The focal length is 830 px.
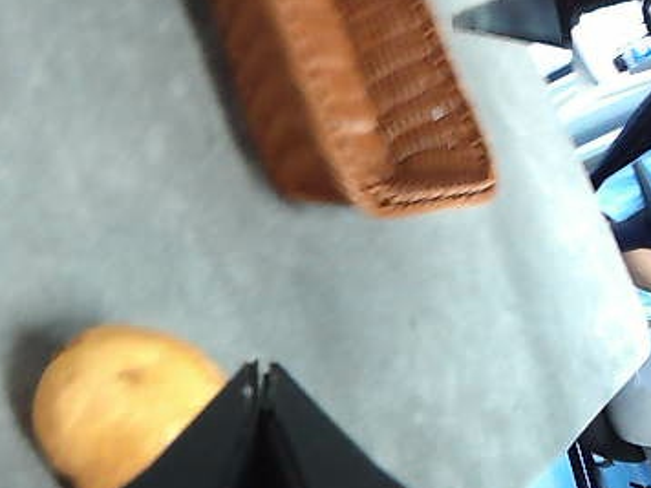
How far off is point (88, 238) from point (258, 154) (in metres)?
0.140

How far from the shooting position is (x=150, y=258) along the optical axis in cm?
34.9

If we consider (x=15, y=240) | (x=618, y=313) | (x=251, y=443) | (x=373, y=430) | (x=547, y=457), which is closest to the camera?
(x=251, y=443)

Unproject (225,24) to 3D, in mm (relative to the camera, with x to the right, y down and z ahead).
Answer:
(-54, -119, 443)

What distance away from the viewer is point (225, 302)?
1.241 feet

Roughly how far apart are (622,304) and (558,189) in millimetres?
141

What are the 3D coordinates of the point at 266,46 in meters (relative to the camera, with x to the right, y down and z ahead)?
(-0.030, -0.099, 0.413)

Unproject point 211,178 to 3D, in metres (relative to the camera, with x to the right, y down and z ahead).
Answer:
(-0.056, -0.032, 0.402)

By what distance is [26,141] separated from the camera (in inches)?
12.45

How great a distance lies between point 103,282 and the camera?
0.323 meters

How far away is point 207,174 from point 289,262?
0.065 m

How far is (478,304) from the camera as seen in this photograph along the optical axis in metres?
0.600

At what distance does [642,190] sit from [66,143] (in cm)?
162.6

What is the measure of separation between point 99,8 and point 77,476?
0.728 feet

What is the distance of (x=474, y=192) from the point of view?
0.496 meters

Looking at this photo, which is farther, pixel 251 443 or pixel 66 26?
pixel 66 26

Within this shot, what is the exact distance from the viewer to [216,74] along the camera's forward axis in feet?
1.439

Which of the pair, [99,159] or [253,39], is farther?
[253,39]

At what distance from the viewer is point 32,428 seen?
0.274 metres

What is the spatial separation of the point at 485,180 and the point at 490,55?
37.0 cm

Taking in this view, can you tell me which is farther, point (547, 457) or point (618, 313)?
point (618, 313)

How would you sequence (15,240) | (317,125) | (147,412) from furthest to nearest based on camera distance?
1. (317,125)
2. (15,240)
3. (147,412)

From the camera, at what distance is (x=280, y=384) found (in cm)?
12.1
